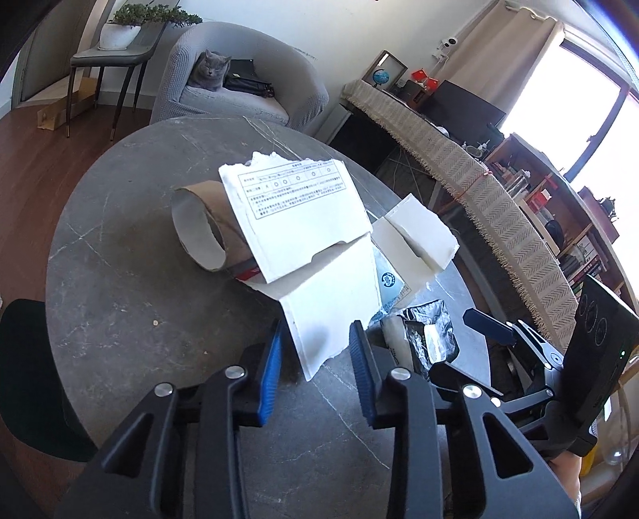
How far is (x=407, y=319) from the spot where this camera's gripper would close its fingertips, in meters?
0.068

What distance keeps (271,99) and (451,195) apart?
0.945 metres

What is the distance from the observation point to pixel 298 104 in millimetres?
900

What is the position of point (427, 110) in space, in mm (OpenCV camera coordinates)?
(779, -1089, 1355)

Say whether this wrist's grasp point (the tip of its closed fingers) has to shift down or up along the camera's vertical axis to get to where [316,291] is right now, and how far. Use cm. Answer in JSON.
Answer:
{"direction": "up", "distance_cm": 2.2}

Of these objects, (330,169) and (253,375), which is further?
(330,169)

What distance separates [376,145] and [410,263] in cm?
157.9

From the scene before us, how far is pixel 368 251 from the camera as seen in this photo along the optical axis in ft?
0.474

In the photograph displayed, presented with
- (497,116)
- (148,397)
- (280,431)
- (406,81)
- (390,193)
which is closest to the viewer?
(148,397)

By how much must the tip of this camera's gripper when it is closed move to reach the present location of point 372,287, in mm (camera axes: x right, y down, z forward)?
(34, -20, 20)

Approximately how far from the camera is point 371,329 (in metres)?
0.174

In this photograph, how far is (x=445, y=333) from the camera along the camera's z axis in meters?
0.174

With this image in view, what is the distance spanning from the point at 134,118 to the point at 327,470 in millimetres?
1640

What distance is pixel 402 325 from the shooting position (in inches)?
6.11

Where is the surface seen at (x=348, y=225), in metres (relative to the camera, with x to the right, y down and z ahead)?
(0.017, -0.021, 0.132)

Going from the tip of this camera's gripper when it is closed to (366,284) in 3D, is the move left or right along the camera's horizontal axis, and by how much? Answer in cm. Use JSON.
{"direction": "right", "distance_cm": 3.0}

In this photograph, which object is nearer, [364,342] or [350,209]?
[364,342]

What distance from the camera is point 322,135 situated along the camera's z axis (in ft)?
4.926

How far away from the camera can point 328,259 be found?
12.4 centimetres

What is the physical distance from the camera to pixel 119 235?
4.18 inches

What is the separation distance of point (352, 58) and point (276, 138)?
4.947 ft

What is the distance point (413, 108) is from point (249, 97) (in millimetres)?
1199

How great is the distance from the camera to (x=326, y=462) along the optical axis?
94 mm

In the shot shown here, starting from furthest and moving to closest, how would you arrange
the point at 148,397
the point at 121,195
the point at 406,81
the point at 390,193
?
the point at 406,81 → the point at 390,193 → the point at 121,195 → the point at 148,397

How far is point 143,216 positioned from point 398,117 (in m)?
1.300

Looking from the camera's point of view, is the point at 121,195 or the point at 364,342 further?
the point at 121,195

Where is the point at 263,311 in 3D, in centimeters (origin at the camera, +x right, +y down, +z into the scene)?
(-3.0, 2.7, 13.5)
